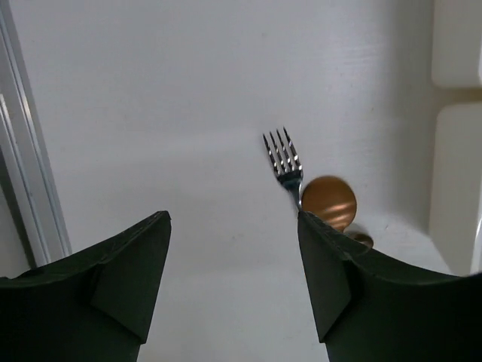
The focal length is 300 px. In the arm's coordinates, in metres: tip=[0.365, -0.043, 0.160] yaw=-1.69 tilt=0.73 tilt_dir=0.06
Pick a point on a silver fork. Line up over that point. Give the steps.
Silver fork: pixel (288, 176)
Spot straight below the gripper: (260, 177)
Error right in the picture ≈ 0.027 m
Error up in the picture ≈ 0.001 m
Picture right, in the arm's axes = (cos(yaw), sin(yaw)) = (cos(-1.69), sin(-1.69)) = (-0.119, -0.993)
Picture up, in the arm's axes = (-sin(yaw), cos(yaw)) = (0.993, -0.119)
Move = error right * picture right + error up * picture up = 0.027 * (-0.119, -0.993) + 0.001 * (0.993, -0.119) = (-0.002, -0.027) m
New position = tip + move = (0.365, -0.043) + (-0.002, -0.027) = (0.363, -0.070) m
Distance to move = sqrt((-0.002)^2 + (-0.027)^2) = 0.027 m
Lined up before the move (within 0.02 m)? 0.027 >= 0.02, so no
